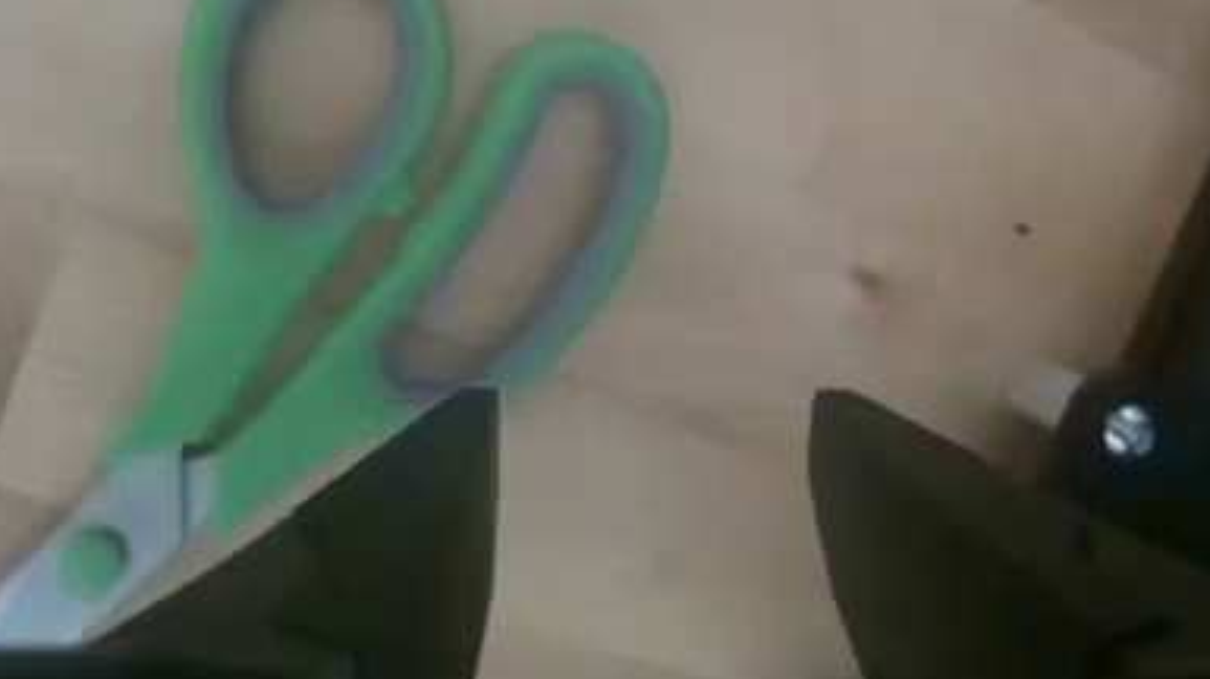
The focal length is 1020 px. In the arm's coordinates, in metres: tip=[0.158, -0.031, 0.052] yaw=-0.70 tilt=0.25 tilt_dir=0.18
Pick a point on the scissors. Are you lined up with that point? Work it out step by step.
Scissors: at (212, 460)
Spot straight below the gripper: (587, 302)
Gap right in the picture ≈ -0.063 m
Gap up in the picture ≈ -0.026 m
Picture right, in the arm's axes = (cos(yaw), sin(yaw)) = (cos(-0.70), sin(-0.70)) = (0.765, -0.644)
Picture up, in the arm's axes = (-sin(yaw), cos(yaw)) = (0.644, 0.765)
Move = gap right × picture right + gap up × picture up = -0.063 × (0.765, -0.644) + (-0.026) × (0.644, 0.765) = (-0.065, 0.021) m
Target = tip + move = (0.158, -0.031) + (-0.065, 0.021) = (0.093, -0.010) m
Length of the move = √((-0.065)² + 0.021²) = 0.068 m
Lined up (within 0.02 m)? 0.068 ≥ 0.02, so no
